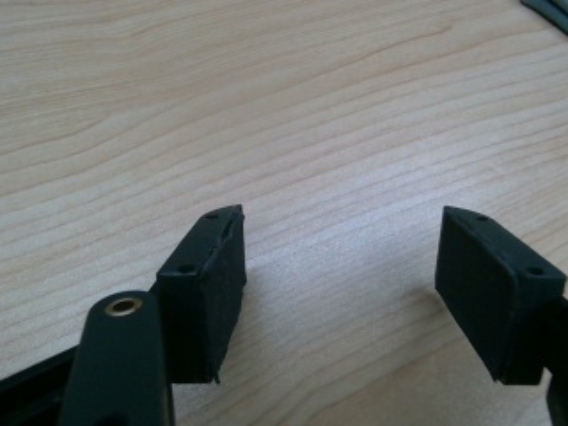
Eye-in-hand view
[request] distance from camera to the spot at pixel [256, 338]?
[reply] Around 10.3 centimeters.
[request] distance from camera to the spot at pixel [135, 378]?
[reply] Around 5.3 centimeters.
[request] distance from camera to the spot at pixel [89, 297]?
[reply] Around 11.0 centimeters.
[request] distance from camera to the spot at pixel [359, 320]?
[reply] Around 10.4 centimeters.
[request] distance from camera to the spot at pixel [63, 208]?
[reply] Around 12.6 centimeters.
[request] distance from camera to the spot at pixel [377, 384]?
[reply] Around 9.6 centimeters.
